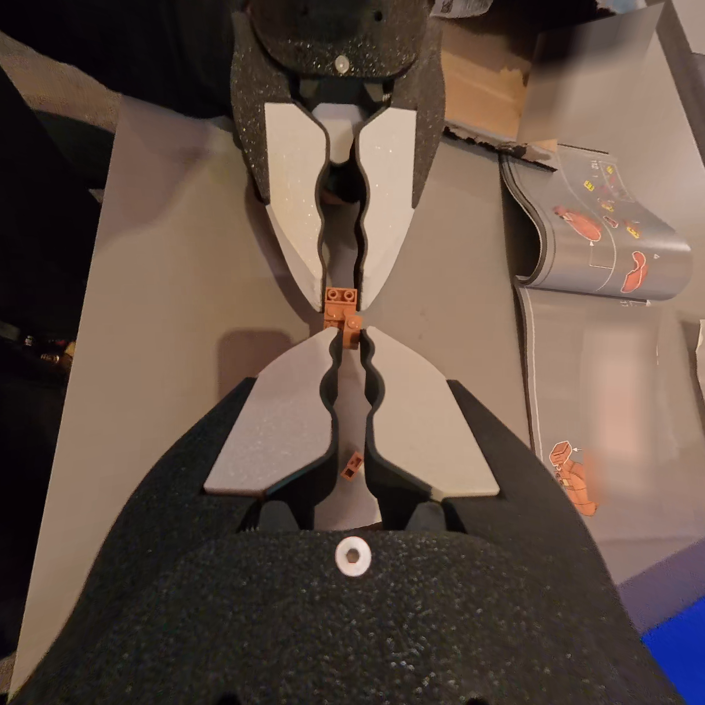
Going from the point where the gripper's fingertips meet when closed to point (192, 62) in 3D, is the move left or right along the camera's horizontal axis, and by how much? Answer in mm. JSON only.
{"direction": "left", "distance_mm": 106}

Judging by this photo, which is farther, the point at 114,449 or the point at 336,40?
the point at 114,449

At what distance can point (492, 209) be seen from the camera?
0.260 meters

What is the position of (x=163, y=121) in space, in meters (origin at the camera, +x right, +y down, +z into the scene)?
(-0.145, -0.177, 0.227)

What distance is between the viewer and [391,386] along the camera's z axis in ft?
0.303

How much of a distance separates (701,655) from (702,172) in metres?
0.435

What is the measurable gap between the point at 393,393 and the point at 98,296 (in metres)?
0.208

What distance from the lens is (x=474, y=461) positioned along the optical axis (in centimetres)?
7.0

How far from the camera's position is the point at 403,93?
132 millimetres

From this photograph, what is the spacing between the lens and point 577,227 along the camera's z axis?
223 mm

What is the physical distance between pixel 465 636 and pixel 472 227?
27.1cm

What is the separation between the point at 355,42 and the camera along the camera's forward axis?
4.85 inches

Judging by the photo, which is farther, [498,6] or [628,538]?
[498,6]

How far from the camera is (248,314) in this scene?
0.669 ft

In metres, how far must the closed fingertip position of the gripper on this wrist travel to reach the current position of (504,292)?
0.164

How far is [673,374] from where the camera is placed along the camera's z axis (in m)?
0.250

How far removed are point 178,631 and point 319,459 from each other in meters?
0.035

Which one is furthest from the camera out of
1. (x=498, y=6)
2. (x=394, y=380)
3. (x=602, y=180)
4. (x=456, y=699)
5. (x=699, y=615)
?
(x=498, y=6)

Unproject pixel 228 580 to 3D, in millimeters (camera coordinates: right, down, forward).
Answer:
(-19, 36, 46)

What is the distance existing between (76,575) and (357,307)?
205 millimetres

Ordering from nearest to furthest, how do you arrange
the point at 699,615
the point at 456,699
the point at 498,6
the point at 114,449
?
the point at 456,699
the point at 114,449
the point at 699,615
the point at 498,6

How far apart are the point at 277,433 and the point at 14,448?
0.629 feet

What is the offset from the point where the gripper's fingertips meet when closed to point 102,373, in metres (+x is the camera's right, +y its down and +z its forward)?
(-0.152, 0.022, 0.036)

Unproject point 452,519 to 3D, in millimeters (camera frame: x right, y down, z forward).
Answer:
(21, 34, 61)

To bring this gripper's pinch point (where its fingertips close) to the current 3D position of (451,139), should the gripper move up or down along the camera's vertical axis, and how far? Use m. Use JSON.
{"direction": "up", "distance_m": 0.186}

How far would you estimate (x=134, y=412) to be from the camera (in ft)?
0.586

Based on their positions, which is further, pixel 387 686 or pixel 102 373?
pixel 102 373
